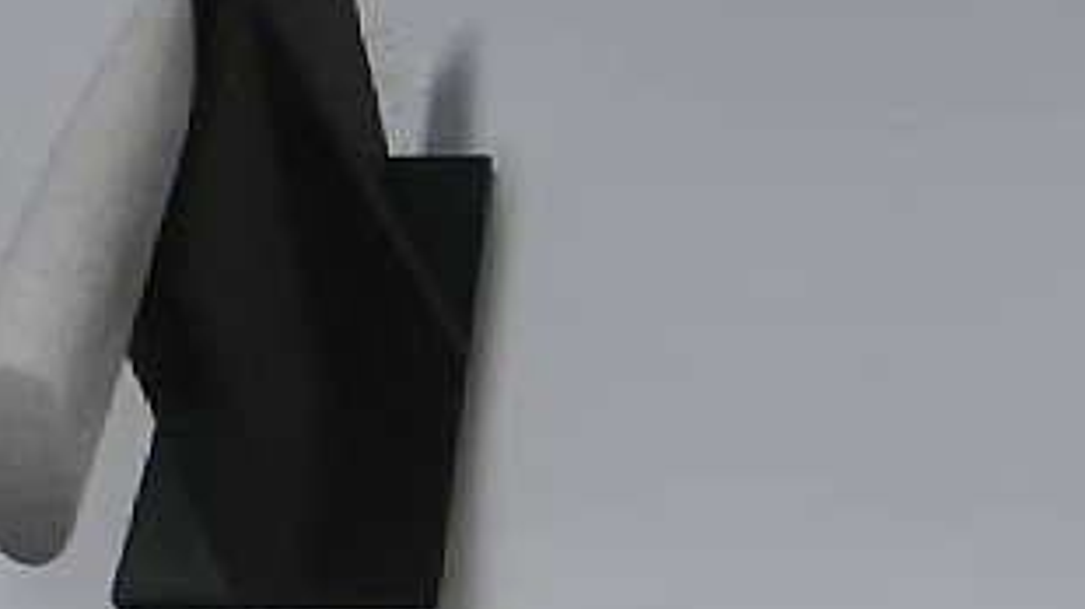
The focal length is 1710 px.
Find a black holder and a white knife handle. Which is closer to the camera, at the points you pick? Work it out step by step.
Black holder: at (309, 295), depth ≈ 40.8 cm
White knife handle: at (61, 313), depth ≈ 26.9 cm
Comparison: 26.9 < 40.8
Answer: white knife handle
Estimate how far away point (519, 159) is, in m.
0.502
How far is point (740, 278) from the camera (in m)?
0.470
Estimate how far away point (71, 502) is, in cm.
27.0
